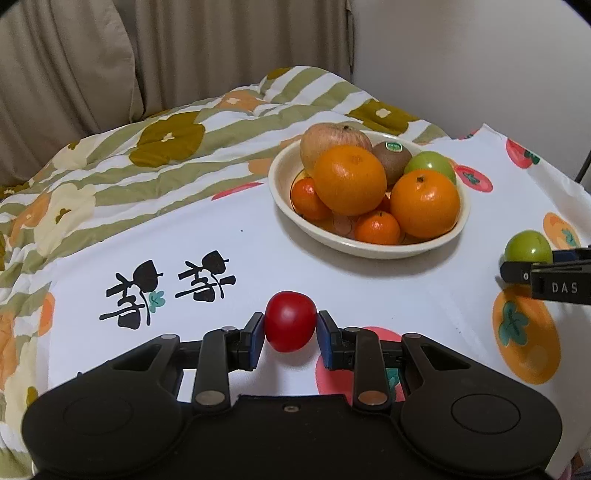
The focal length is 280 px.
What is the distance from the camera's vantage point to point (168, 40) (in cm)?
78.6

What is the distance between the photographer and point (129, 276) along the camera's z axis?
0.226 m

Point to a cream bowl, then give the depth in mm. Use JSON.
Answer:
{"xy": [281, 199], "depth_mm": 225}

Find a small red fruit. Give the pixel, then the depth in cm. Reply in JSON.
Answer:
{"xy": [291, 321], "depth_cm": 13.9}

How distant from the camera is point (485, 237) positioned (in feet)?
0.771

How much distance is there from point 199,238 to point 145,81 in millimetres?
1018

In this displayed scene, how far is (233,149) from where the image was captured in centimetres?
68.4

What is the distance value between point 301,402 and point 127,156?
906 mm

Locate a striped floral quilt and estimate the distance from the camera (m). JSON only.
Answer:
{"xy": [111, 166], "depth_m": 0.692}

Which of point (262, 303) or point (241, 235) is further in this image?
point (241, 235)

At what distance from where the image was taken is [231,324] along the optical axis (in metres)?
0.194

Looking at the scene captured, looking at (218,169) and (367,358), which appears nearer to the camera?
(367,358)

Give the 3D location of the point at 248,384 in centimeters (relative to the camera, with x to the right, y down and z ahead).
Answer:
(-2.8, 8.4, 16.5)

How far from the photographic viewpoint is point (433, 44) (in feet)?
2.268

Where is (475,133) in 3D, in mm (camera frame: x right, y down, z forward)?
(334, -223, 381)

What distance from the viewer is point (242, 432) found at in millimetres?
51

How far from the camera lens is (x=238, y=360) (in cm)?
10.4

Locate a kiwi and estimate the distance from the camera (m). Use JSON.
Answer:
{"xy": [392, 157], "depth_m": 0.256}

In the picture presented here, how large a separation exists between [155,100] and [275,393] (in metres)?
1.195

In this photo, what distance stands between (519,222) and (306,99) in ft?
2.868

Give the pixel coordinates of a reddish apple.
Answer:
(332, 139)

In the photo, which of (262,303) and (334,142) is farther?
(334,142)
